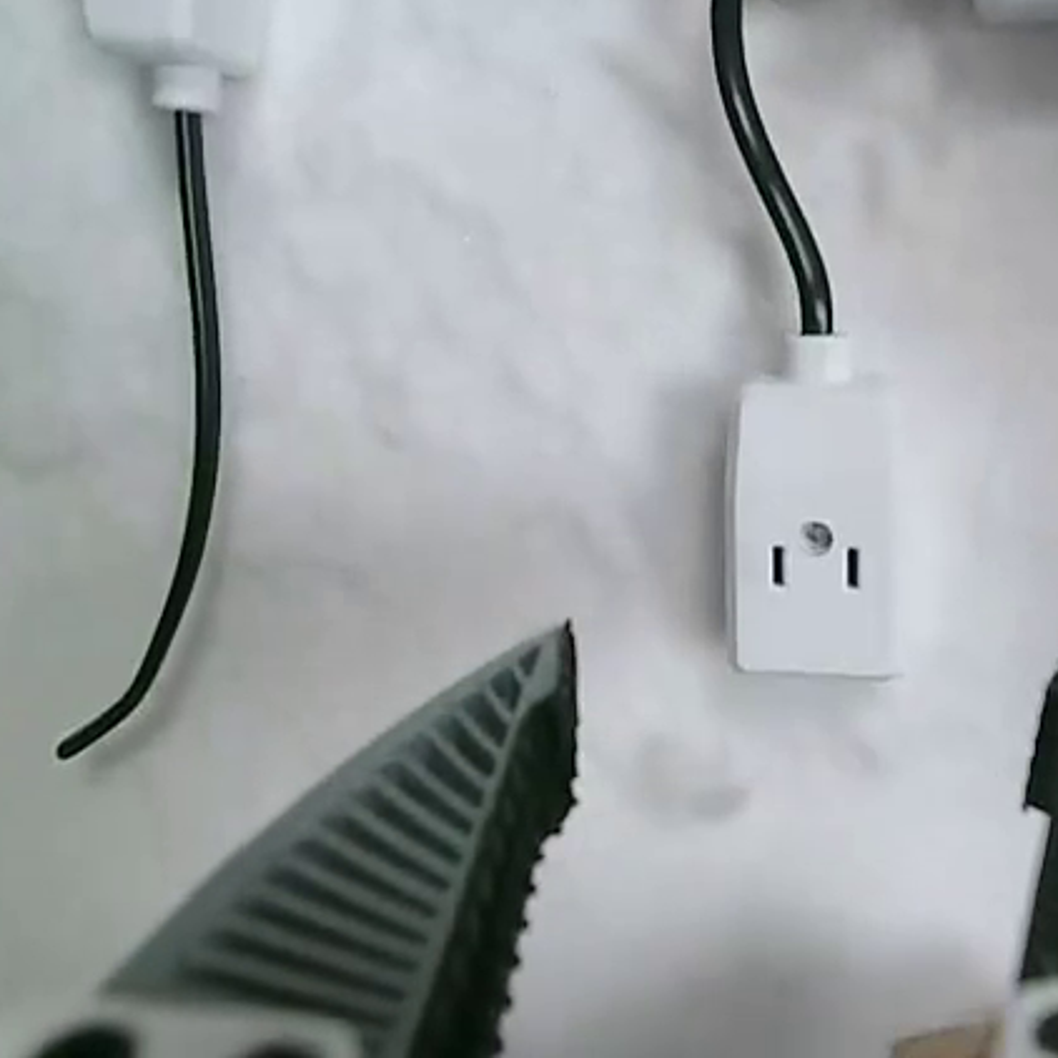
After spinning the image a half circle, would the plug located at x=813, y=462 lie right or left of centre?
left
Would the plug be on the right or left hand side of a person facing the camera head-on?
left
